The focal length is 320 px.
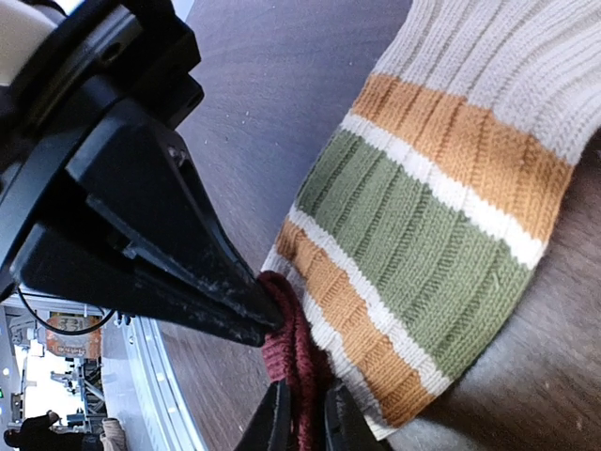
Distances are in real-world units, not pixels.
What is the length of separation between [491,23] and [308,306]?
0.103m

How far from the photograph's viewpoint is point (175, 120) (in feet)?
0.346

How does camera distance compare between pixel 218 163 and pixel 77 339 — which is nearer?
pixel 218 163

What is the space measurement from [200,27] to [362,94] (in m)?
0.332

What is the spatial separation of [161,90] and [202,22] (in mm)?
315

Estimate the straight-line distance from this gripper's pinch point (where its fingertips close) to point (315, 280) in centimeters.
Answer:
3.7

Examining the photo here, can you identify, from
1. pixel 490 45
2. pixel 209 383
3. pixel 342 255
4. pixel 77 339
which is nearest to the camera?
pixel 490 45

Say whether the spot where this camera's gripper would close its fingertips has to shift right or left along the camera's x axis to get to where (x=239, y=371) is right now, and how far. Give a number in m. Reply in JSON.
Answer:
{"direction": "left", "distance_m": 0.033}

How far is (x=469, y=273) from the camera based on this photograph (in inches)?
2.55

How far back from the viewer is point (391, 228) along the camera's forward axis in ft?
0.271

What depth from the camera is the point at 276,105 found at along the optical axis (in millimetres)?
150

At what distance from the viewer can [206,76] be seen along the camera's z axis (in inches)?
9.96

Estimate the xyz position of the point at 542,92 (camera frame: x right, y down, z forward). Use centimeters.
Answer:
(5.3, -2.9, 5.3)

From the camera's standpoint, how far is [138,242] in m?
0.067

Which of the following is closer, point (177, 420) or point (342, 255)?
point (342, 255)

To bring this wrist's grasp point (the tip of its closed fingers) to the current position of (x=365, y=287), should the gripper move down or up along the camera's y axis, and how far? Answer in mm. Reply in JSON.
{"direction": "up", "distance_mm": 37}

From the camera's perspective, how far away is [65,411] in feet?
6.778

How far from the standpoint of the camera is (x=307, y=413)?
80mm

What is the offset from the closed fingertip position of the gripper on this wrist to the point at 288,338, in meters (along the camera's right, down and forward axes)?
(-0.007, -0.018, 0.005)

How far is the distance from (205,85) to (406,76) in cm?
21.4

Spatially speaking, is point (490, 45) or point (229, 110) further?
point (229, 110)

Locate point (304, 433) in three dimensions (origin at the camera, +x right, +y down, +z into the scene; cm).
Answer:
(0.0, 5.8, 7.5)

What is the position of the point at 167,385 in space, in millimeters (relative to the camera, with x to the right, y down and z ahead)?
(-114, 134, 224)

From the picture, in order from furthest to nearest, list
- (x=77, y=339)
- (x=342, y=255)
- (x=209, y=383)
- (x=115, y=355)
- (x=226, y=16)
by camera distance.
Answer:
(x=77, y=339)
(x=115, y=355)
(x=226, y=16)
(x=209, y=383)
(x=342, y=255)

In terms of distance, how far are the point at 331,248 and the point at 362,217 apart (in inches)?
0.57

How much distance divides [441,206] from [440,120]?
23 millimetres

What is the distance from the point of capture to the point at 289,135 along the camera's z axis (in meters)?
0.137
